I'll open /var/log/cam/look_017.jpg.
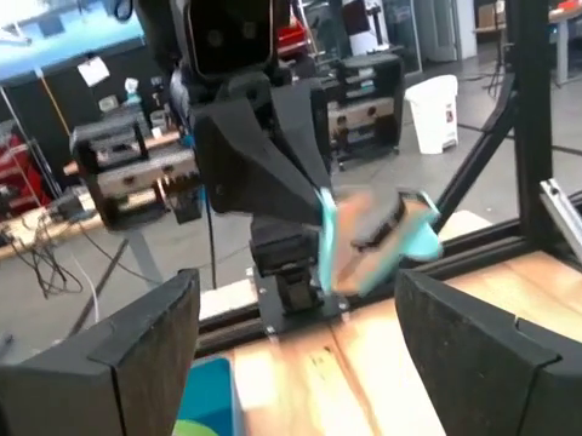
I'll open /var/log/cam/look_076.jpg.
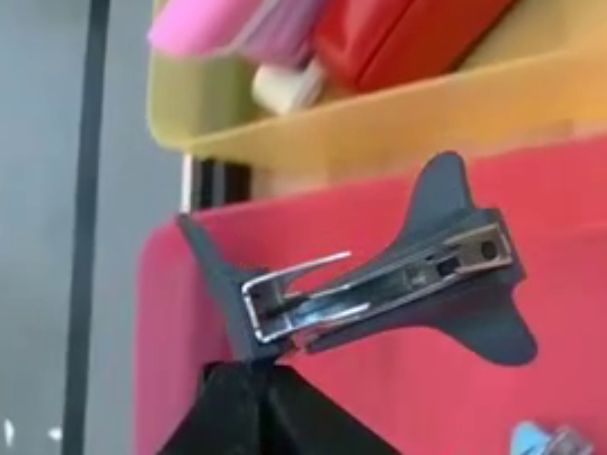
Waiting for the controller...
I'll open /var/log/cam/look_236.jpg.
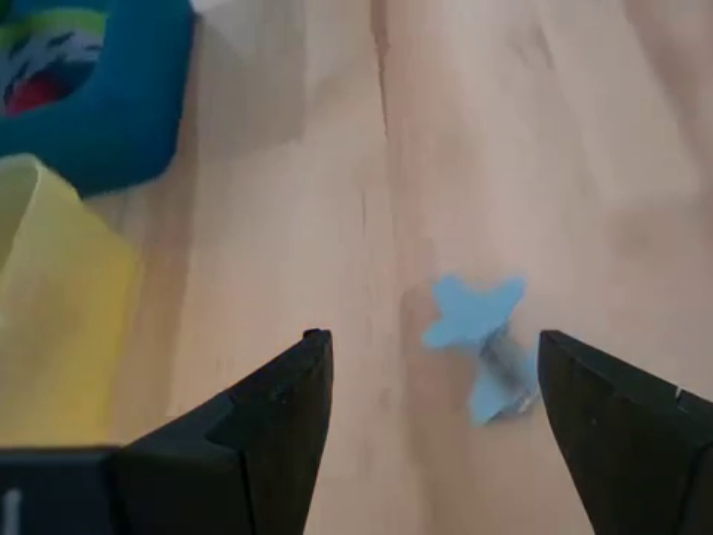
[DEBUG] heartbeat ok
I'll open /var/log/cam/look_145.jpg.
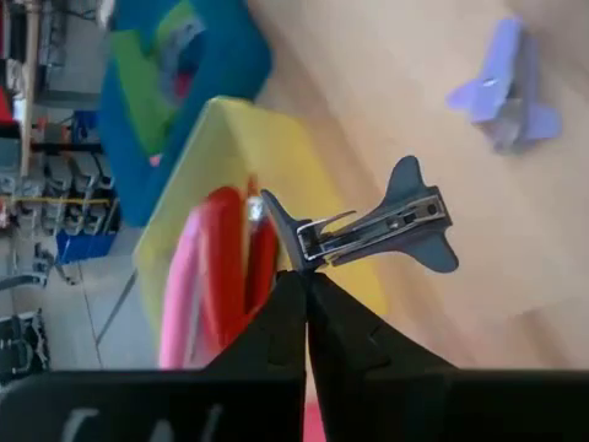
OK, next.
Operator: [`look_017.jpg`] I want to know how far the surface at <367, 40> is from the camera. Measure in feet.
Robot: 11.0 feet
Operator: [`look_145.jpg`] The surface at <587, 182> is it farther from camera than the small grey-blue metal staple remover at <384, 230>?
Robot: yes
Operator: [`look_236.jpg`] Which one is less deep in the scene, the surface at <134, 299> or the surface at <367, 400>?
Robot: the surface at <367, 400>
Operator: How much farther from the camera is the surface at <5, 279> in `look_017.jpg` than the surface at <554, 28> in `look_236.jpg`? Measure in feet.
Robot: 9.9 feet
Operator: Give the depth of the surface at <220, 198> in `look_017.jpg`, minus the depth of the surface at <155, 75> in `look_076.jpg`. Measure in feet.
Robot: -0.2 feet
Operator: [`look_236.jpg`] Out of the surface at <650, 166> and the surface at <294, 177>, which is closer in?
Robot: the surface at <650, 166>
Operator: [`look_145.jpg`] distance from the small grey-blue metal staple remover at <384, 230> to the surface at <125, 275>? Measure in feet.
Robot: 11.6 feet
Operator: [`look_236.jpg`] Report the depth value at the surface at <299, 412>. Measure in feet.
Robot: 0.3 feet
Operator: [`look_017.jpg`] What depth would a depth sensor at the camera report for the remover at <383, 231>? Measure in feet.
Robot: 0.5 feet
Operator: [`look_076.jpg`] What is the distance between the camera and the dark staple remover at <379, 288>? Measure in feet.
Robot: 0.4 feet
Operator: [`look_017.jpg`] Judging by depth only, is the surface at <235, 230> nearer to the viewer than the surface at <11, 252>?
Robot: no
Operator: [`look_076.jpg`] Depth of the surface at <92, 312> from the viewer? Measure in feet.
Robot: 5.2 feet
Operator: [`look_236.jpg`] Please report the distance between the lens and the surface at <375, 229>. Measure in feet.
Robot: 0.7 feet
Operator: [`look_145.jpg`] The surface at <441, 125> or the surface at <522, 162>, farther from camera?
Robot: the surface at <441, 125>
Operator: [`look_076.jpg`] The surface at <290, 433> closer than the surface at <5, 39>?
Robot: yes
